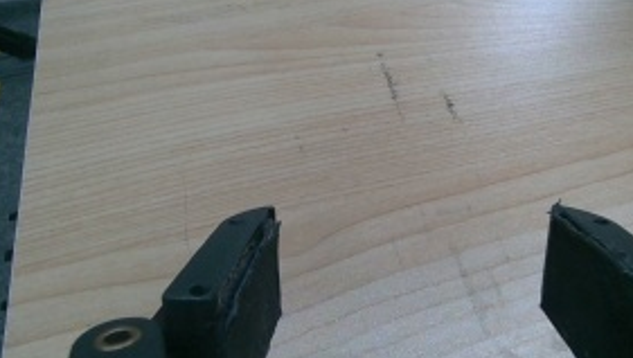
depth at the surface at (242,52)	258 mm
far object the surface at (165,91) vs the surface at (289,203)	the surface at (165,91)
proximity winner the surface at (208,37) vs the surface at (75,260)	the surface at (75,260)
the surface at (190,154) → the surface at (165,91) length	43 mm
camera depth of the surface at (190,154)	221 mm
the surface at (224,206) camera depth	203 mm
estimated 3D distance, the surface at (75,260) to the surface at (242,52)	127 mm
